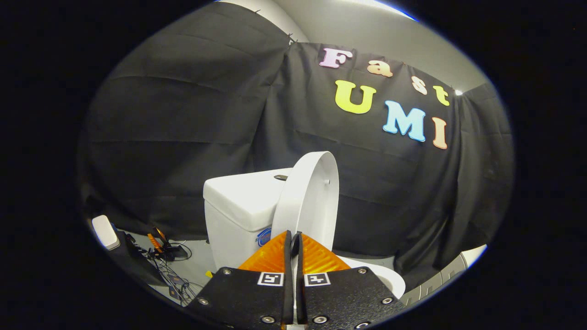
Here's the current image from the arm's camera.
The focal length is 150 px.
Pixel (231, 234) — depth? A rough figure will do. Answer: Around 18 cm.
Pixel (316, 105) — depth? A rough figure will do. Answer: Around 106 cm.
The tank near (238, 197) — depth? A rough figure will do. Answer: Around 18 cm.
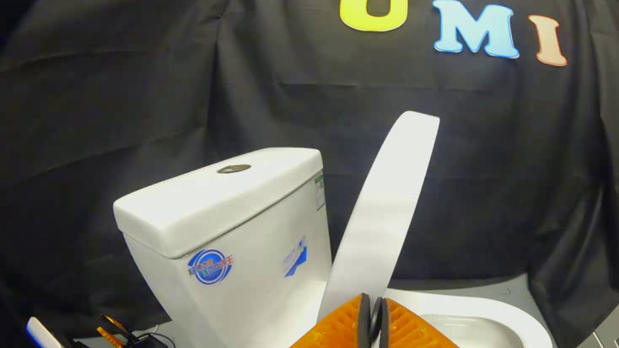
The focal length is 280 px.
Pixel (232, 130) — depth? A rough figure will do. Answer: Around 111 cm.
The tank near (228, 240) — depth? A rough figure will do. Answer: Around 28 cm.
Pixel (578, 332) — depth? A rough figure will do. Answer: Around 50 cm.
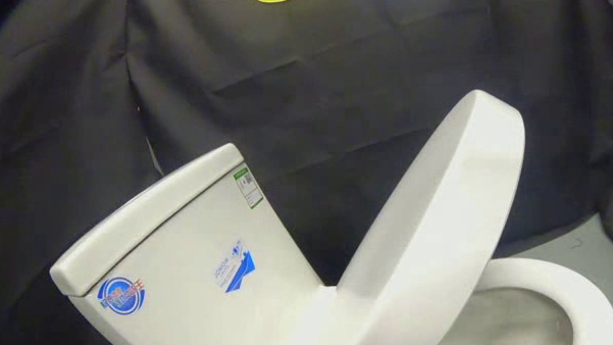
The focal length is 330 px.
The tank near (182, 281) — depth? A rough figure will do. Answer: Around 37 cm.
The black cloth wall near (284, 97) — depth? A rough figure will do. Answer: Around 111 cm.
Pixel (361, 127) — depth? A rough figure will do. Answer: Around 106 cm.
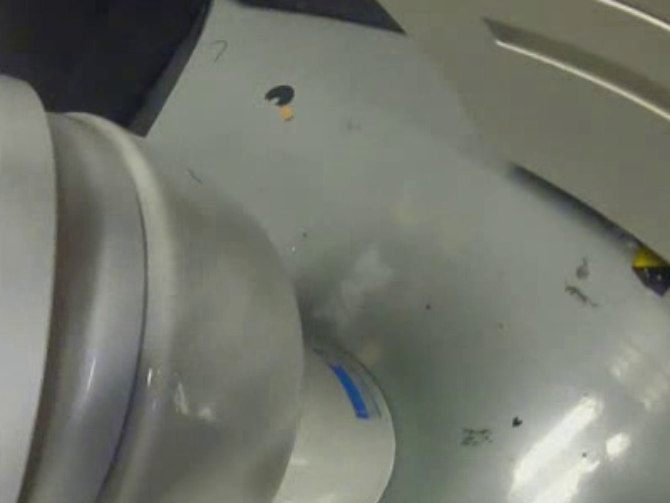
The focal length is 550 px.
Pixel (382, 64) — depth? A rough figure will do. Answer: Around 73 cm.
The glossy grey floor near (491, 312) — depth? A rough figure will do. Answer: Around 53 cm.
Pixel (409, 302) — depth? A rough figure will do. Answer: Around 57 cm.
